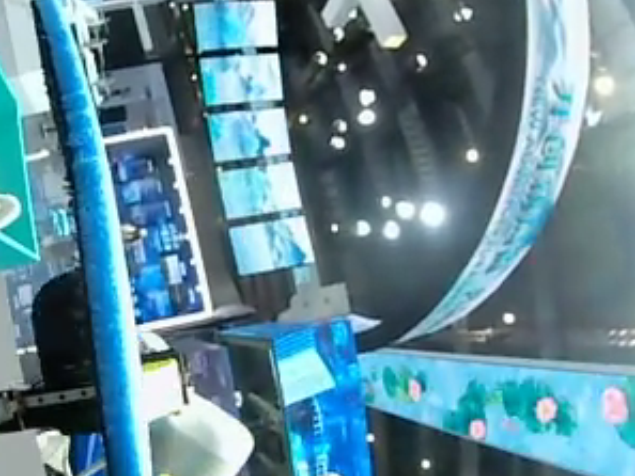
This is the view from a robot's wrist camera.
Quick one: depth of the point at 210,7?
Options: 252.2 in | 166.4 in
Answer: 252.2 in
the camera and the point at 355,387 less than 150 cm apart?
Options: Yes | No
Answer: No
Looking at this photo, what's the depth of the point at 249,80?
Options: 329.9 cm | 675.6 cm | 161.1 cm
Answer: 675.6 cm
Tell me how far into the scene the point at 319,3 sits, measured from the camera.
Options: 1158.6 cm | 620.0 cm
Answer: 620.0 cm
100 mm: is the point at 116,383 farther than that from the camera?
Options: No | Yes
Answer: No
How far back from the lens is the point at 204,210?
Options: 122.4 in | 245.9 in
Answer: 245.9 in
